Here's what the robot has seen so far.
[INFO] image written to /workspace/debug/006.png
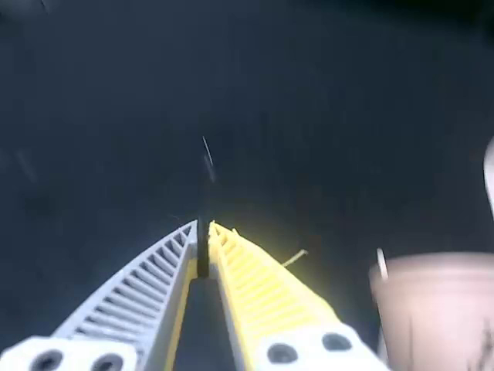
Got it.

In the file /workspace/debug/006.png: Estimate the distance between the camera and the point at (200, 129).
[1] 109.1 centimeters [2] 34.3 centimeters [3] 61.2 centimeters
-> [2]
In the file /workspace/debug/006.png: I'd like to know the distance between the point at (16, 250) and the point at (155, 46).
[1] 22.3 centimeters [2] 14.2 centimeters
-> [1]
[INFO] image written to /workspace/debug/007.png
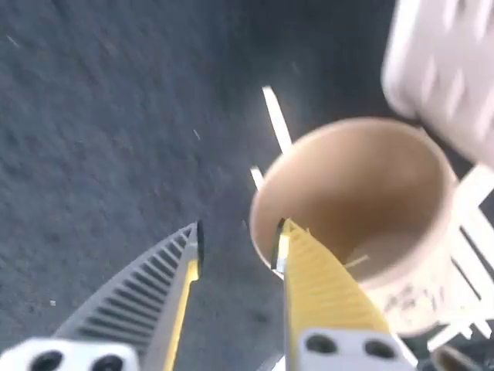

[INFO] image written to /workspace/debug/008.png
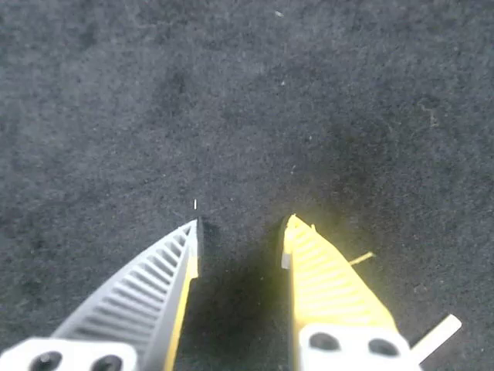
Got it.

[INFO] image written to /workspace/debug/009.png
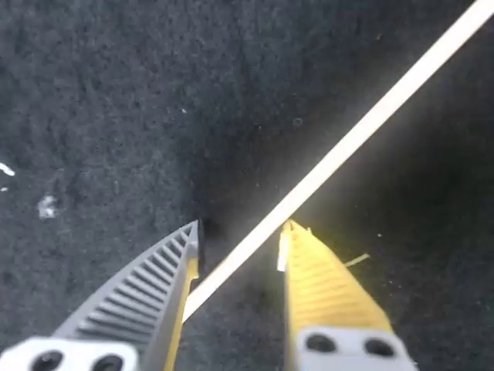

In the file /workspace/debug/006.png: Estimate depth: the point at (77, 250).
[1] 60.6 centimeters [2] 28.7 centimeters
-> [2]
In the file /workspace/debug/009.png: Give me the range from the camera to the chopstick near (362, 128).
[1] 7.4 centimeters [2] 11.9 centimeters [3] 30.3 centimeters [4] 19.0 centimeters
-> [2]
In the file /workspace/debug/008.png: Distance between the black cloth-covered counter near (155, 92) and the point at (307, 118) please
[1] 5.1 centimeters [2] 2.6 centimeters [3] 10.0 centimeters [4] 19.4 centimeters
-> [1]
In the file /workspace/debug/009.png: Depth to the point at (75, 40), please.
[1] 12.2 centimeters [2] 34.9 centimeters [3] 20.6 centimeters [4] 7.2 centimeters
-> [1]
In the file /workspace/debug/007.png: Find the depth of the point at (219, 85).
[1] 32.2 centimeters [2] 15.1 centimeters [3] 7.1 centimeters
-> [2]
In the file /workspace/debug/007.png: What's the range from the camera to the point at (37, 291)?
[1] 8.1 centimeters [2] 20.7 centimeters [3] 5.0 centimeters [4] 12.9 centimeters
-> [2]
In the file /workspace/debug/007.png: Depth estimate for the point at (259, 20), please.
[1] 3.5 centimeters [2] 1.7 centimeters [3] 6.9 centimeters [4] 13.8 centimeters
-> [4]
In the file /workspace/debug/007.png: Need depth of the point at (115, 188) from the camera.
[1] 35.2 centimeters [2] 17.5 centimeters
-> [2]
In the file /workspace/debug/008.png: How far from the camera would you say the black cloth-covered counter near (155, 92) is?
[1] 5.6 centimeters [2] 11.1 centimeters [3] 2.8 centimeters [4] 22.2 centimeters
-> [2]
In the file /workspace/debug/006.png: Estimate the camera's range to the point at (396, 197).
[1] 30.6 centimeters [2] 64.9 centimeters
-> [1]
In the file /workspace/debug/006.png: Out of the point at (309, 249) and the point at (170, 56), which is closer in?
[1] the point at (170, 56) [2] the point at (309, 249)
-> [2]
